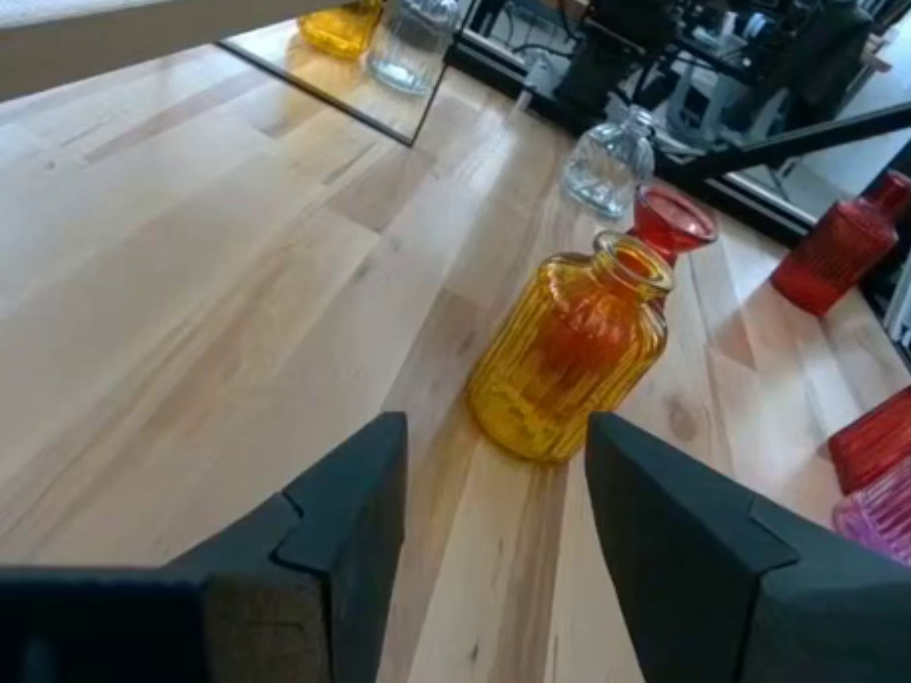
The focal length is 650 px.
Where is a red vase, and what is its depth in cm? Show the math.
Position in the image: (836, 254)
Edges: (825, 216), (874, 265)
Apparent size = sqrt((874 - 825)**2 + (265 - 216)**2) = 69 px
Real size ~ 5.7 cm
Depth = focal length * real size / apparent size = 650 * 5.7 / 69 = 53.7 cm
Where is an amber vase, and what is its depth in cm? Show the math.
Position in the image: (578, 344)
Edges: (508, 447), (643, 245)
Apparent size = sqrt((643 - 508)**2 + (447 - 245)**2) = 243 px
Real size ~ 10.0 cm
Depth = focal length * real size / apparent size = 650 * 10.0 / 243 = 26.7 cm
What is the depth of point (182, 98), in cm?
39.5
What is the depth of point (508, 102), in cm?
66.7
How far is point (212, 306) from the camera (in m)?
0.27
